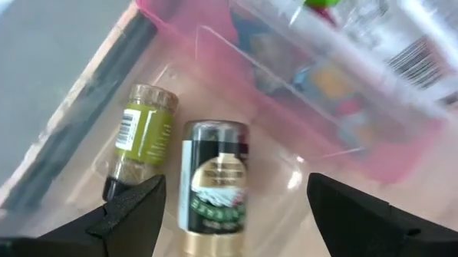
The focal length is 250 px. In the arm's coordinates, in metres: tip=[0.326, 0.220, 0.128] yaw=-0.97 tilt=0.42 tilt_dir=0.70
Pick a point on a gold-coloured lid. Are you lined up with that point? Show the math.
Gold-coloured lid: pixel (212, 248)
Going straight down, the gripper lands at: (233, 173)
Offset right in the picture ≈ -0.016 m
Offset up in the picture ≈ -0.057 m
Picture right, in the arm's axes = (cos(yaw), sin(yaw)) = (cos(-0.97), sin(-0.97)) = (0.565, -0.825)
Picture up, in the arm's axes = (-sin(yaw), cos(yaw)) = (0.825, 0.565)
Move = offset right × picture right + offset up × picture up = -0.016 × (0.565, -0.825) + (-0.057) × (0.825, 0.565) = (-0.056, -0.019) m
Target = tip + move = (0.326, 0.220) + (-0.056, -0.019) = (0.270, 0.201) m
Distance to move = √((-0.056)² + (-0.019)²) = 0.059 m
Lined up (within 0.02 m)? 0.059 ≥ 0.02, so no
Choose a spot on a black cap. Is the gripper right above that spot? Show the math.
Black cap: pixel (113, 188)
Going straight down, the gripper lands at: (233, 173)
Offset right in the picture ≈ -0.101 m
Offset up in the picture ≈ -0.013 m
Picture right, in the arm's axes = (cos(yaw), sin(yaw)) = (cos(-0.97), sin(-0.97)) = (0.565, -0.825)
Picture up, in the arm's axes = (-sin(yaw), cos(yaw)) = (0.825, 0.565)
Move = offset right × picture right + offset up × picture up = -0.101 × (0.565, -0.825) + (-0.013) × (0.825, 0.565) = (-0.068, 0.076) m
Target = tip + move = (0.326, 0.220) + (-0.068, 0.076) = (0.258, 0.296) m
Distance to move = √((-0.068)² + 0.076²) = 0.102 m
Lined up (within 0.02 m)? 0.102 ≥ 0.02, so no
